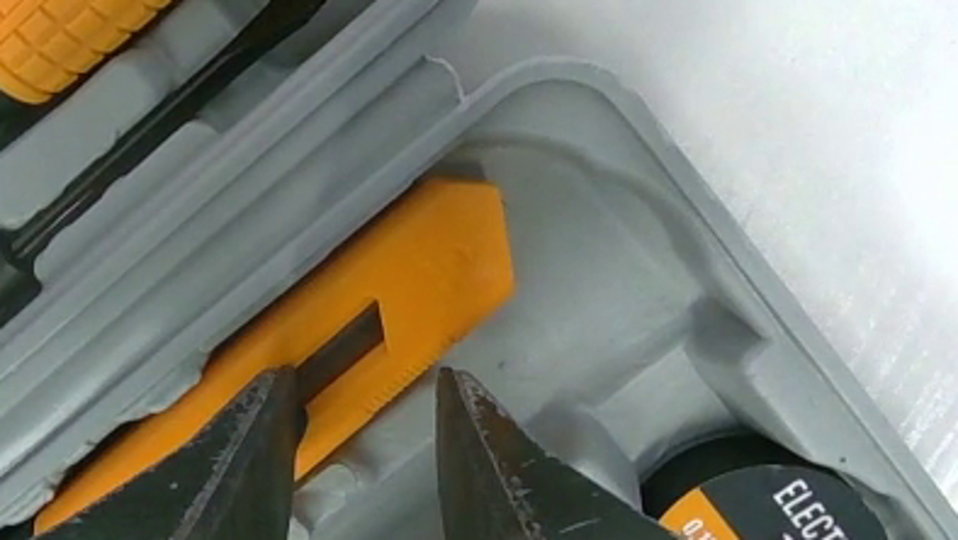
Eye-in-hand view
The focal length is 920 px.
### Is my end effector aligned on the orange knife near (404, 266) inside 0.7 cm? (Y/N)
N.

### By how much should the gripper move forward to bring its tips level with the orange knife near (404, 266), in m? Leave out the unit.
0.013

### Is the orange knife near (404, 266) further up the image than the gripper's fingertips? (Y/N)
Y.

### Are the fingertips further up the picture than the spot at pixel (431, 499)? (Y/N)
Y.

